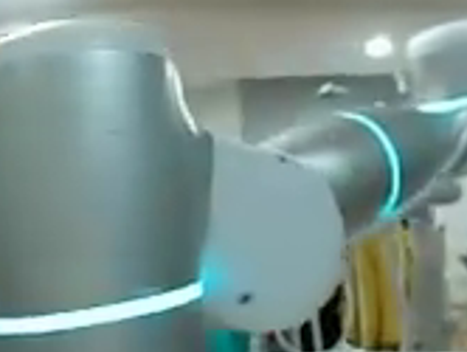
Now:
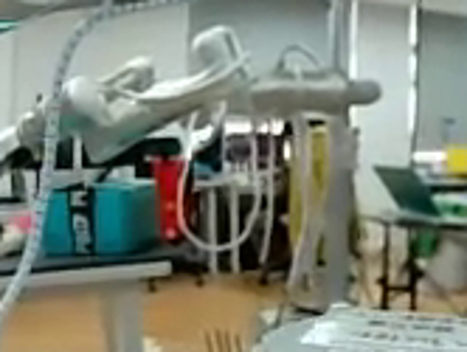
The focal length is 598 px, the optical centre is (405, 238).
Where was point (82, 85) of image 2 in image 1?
hidden
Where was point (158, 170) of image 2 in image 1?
hidden
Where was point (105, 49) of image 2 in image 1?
hidden
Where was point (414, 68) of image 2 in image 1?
out of view
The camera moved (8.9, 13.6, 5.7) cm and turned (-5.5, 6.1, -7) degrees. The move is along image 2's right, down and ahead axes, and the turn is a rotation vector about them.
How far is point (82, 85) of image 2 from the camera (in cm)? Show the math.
In image 1: hidden, so can't triangulate
Depth ≈ 123.8 cm
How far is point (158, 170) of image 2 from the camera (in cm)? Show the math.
In image 1: hidden, so can't triangulate
Depth ≈ 413.8 cm
